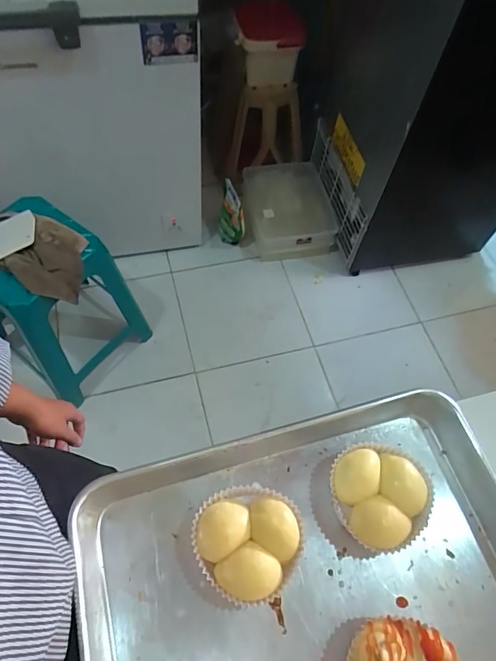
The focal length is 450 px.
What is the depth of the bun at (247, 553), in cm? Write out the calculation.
Endpoints: (247, 486), (247, 606)
True size ≈ 11.4 cm
Apparent size = 606 - 486 = 120 px
Distance = focal length × true size / apparent size = 450 × 11.4 / 120 = 42.8 cm
